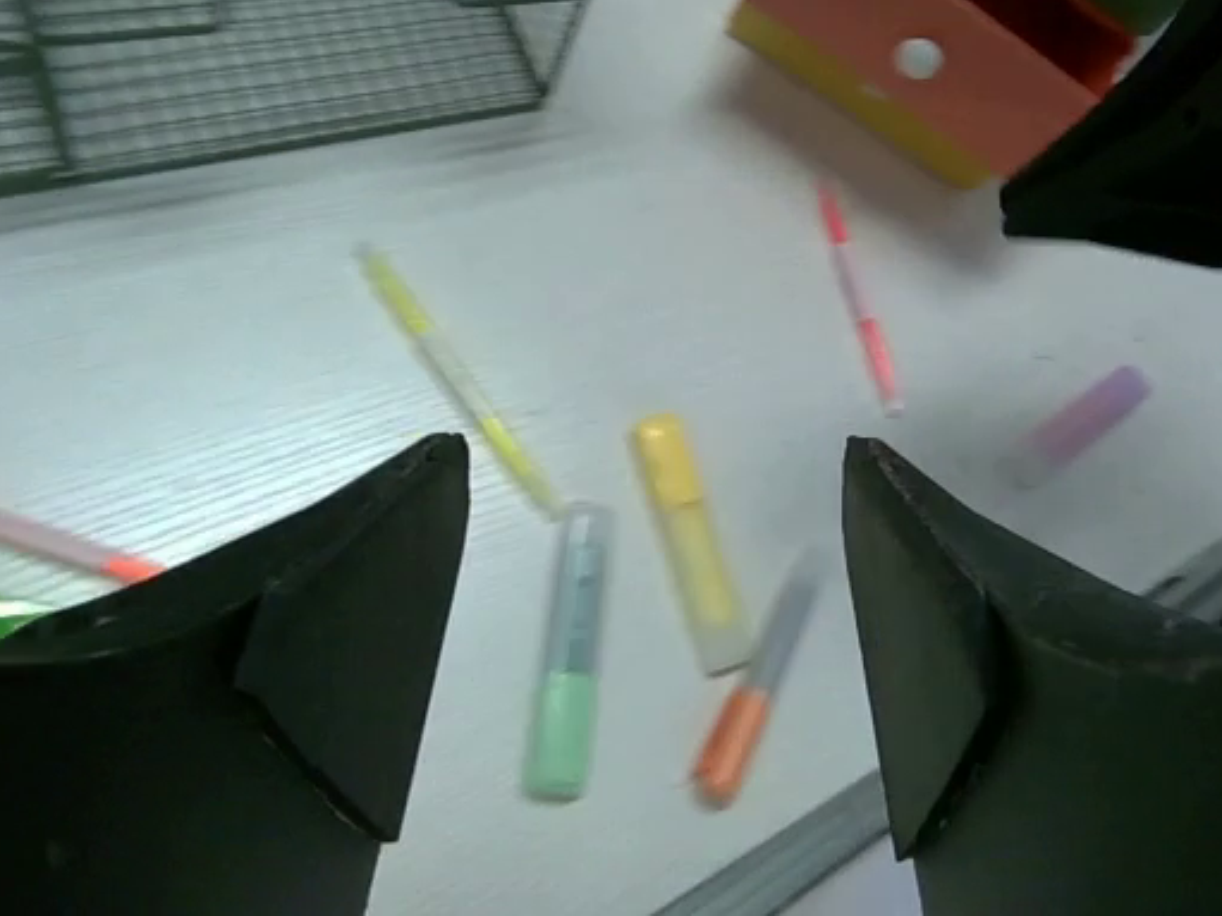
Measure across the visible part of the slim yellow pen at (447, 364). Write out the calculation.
Physical size ≈ 15.3 cm
Edges: (361, 248), (559, 515)
Apparent size = √((559 − 361)² + (515 − 248)²) = 332 px
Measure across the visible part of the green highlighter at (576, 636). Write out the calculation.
Physical size ≈ 12.0 cm
Edges: (552, 800), (597, 504)
Apparent size = √((597 − 552)² + (800 − 504)²) = 299 px
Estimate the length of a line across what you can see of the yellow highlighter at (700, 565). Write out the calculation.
Physical size ≈ 11.7 cm
Edges: (655, 417), (732, 669)
Apparent size = √((732 − 655)² + (669 − 417)²) = 264 px
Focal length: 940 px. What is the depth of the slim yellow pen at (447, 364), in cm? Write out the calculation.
Depth = focal length × physical size ÷ apparent size = 940 × 15.3 ÷ 332 = 43.3 cm
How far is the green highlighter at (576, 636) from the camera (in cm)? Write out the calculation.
Depth = focal length × physical size ÷ apparent size = 940 × 12.0 ÷ 299 = 37.7 cm
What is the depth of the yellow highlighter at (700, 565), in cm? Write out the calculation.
Depth = focal length × physical size ÷ apparent size = 940 × 11.7 ÷ 264 = 41.7 cm
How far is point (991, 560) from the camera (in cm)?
9.2
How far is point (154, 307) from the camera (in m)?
0.390
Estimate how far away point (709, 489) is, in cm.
45.0
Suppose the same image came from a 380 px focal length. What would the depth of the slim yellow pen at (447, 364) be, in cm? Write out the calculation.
Depth = focal length × physical size ÷ apparent size = 380 × 15.3 ÷ 332 = 17.5 cm
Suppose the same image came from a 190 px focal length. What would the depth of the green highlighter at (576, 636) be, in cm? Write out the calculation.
Depth = focal length × physical size ÷ apparent size = 190 × 12.0 ÷ 299 = 7.6 cm
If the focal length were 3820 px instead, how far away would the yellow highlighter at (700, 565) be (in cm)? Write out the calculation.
Depth = focal length × physical size ÷ apparent size = 3820 × 11.7 ÷ 264 = 169.3 cm
